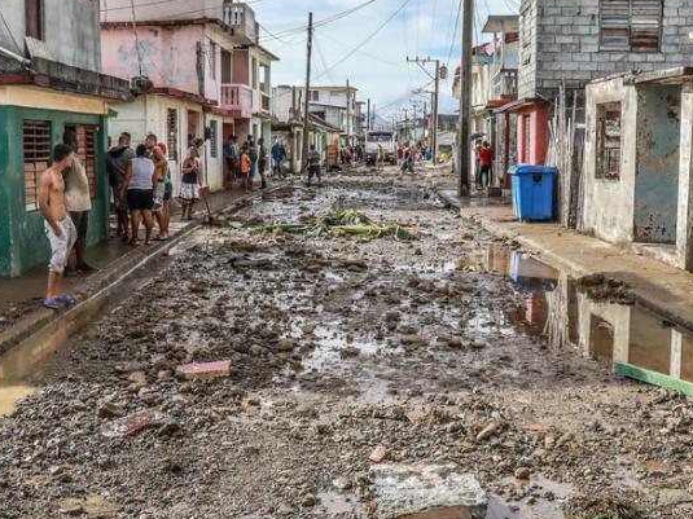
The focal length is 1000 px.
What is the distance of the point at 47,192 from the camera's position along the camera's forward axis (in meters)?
10.4

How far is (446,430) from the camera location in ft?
20.9

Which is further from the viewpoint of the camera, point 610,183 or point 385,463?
point 610,183

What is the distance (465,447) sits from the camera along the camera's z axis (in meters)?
6.04

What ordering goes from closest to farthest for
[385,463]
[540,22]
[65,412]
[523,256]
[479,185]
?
[385,463] < [65,412] < [523,256] < [540,22] < [479,185]

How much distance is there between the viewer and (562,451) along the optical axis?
600 cm

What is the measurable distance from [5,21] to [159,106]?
1352cm

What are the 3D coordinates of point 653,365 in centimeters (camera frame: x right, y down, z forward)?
(263, 91, 851)

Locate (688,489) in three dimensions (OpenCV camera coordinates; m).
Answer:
(1.84, 1.24, 5.36)

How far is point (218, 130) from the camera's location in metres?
35.5

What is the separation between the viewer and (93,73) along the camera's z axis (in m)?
15.0

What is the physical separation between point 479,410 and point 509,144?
27.8 m

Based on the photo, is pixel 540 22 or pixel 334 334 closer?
pixel 334 334

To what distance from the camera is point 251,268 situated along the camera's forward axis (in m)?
14.5

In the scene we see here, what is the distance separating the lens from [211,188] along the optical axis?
111 ft

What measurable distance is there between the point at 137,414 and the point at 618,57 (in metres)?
22.5

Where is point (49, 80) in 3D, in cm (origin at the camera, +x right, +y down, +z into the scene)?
(-373, -225, 1259)

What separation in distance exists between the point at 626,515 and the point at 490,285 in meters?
8.15

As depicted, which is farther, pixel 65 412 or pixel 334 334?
pixel 334 334

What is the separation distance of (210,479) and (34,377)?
10.1 ft

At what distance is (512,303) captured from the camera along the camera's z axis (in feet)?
38.3

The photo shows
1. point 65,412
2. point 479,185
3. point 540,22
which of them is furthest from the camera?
point 479,185

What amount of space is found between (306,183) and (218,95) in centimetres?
736
